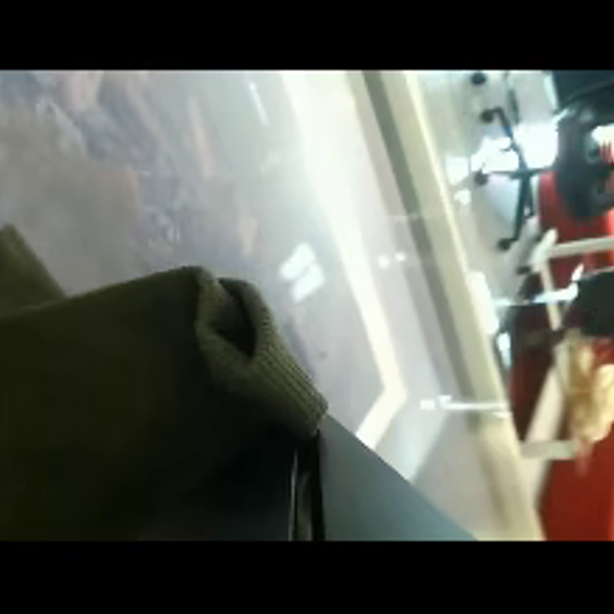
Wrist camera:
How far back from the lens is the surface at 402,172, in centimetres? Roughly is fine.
From the viewpoint of this photo, the surface at 402,172 is 75 centimeters away.
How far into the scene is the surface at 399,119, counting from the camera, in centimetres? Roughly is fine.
The estimated depth of the surface at 399,119 from the camera is 75 centimeters.
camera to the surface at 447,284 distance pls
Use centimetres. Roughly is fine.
The distance between the camera and the surface at 447,284 comes out to 81 centimeters.
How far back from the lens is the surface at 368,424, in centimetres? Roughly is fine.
Along the camera's viewing axis, the surface at 368,424 is 60 centimeters out.
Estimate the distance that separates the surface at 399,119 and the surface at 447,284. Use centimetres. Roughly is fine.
A straight line from the surface at 399,119 to the surface at 447,284 would be 20 centimeters long.
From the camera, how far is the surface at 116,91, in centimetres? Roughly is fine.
Looking through the camera, the surface at 116,91 is about 41 centimeters away.
